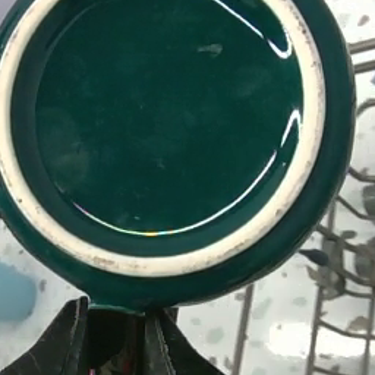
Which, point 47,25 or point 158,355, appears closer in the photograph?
point 158,355

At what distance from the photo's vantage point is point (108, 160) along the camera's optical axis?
124mm

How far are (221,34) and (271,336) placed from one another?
1.300 feet

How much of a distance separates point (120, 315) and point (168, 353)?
25 mm

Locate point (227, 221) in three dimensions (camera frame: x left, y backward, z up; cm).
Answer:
(-0.8, -11.9, -0.7)

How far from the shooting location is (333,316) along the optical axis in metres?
0.46

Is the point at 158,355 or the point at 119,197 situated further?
the point at 119,197

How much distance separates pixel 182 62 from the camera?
126 millimetres

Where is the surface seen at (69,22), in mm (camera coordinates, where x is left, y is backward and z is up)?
(26, -127, 36)

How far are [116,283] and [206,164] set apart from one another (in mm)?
31

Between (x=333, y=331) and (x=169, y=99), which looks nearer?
(x=169, y=99)

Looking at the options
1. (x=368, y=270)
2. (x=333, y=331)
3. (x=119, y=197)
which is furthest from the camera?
(x=333, y=331)

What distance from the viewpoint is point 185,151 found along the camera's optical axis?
0.12 metres

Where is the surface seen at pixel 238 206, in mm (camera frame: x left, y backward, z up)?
(-10, -121, -4)

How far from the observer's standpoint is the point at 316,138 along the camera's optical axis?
117 millimetres

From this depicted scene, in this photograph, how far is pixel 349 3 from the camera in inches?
22.01

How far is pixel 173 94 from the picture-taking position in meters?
0.13

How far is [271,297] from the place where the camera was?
49.8cm

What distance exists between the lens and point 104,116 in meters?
0.13

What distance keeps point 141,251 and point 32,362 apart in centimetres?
3.3

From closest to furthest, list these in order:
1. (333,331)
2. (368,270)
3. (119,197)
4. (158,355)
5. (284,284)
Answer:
1. (158,355)
2. (119,197)
3. (368,270)
4. (333,331)
5. (284,284)

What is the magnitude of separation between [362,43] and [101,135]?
252 millimetres
